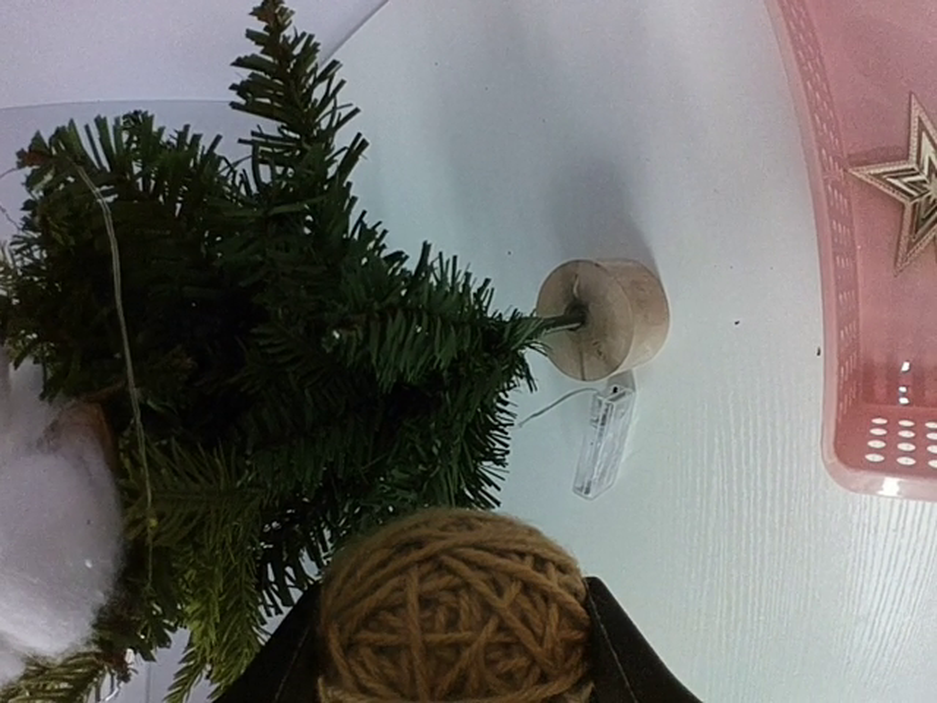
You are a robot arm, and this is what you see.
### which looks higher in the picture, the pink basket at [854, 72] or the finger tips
the pink basket at [854, 72]

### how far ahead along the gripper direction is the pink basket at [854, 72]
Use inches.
6.4

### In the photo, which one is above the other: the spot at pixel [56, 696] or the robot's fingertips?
the robot's fingertips

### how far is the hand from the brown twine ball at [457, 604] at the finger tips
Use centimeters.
2.6

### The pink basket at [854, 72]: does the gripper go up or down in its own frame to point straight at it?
up

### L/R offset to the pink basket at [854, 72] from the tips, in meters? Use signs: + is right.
0.210

